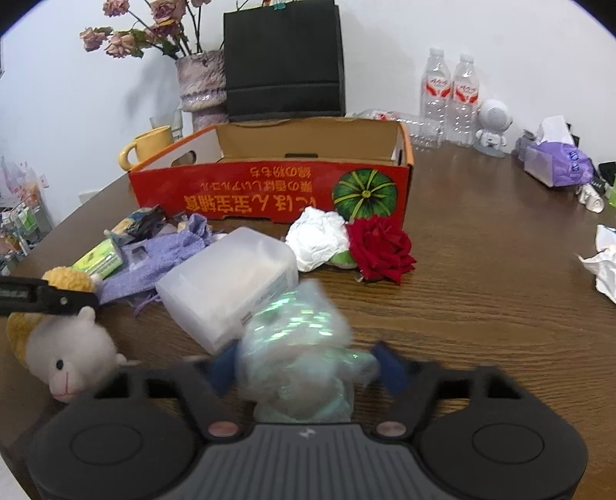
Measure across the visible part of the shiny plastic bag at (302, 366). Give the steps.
Real size ≈ 5.0 cm
Edge pixels: (255, 401), (351, 331)
Size in pixels = √((351 - 255)² + (401 - 331)²) = 119 px
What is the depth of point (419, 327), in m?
0.18
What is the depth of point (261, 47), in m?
0.44
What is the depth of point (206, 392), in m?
0.07
